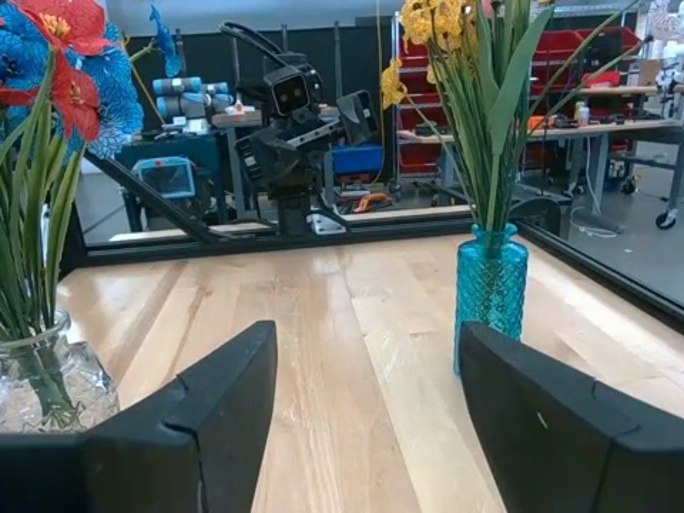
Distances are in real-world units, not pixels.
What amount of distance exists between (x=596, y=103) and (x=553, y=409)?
450.2cm

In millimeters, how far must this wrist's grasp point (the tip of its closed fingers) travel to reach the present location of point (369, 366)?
326

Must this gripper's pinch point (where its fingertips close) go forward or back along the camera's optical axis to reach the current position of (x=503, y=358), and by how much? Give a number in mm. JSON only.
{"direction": "back", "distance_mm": 24}

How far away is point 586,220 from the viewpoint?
147.24 inches

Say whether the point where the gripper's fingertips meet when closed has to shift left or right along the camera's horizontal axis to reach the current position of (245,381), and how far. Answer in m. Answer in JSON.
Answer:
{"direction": "left", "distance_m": 0.023}

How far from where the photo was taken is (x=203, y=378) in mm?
72

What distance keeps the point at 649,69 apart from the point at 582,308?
392.3 cm

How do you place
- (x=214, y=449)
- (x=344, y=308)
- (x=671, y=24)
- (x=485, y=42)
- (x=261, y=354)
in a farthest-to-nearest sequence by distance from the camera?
(x=671, y=24)
(x=344, y=308)
(x=485, y=42)
(x=261, y=354)
(x=214, y=449)

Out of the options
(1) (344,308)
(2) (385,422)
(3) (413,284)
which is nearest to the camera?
(2) (385,422)

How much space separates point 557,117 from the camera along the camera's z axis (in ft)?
11.57

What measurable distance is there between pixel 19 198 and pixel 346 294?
414 mm

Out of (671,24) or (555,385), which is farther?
(671,24)

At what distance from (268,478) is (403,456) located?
0.308ft

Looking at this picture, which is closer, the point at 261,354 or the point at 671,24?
the point at 261,354

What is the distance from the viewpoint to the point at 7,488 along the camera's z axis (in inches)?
1.33

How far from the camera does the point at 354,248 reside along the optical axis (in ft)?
2.44

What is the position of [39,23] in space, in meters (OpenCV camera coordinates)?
(-0.101, -0.078, 0.149)

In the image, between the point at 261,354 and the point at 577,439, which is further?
the point at 261,354

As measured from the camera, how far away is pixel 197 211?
2854mm

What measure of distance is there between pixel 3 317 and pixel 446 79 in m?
0.30

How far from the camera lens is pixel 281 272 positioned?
2.177 feet

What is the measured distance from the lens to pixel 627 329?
46.1cm

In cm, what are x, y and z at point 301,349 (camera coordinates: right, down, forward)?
(-4.1, 9.4, 46.0)

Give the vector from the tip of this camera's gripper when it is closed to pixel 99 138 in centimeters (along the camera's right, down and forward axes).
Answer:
(-10.6, -6.7, 7.3)

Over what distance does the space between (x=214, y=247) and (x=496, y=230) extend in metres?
0.51

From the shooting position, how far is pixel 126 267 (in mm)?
718

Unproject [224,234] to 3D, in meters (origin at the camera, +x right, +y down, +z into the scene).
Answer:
(-0.197, -0.037, 0.761)
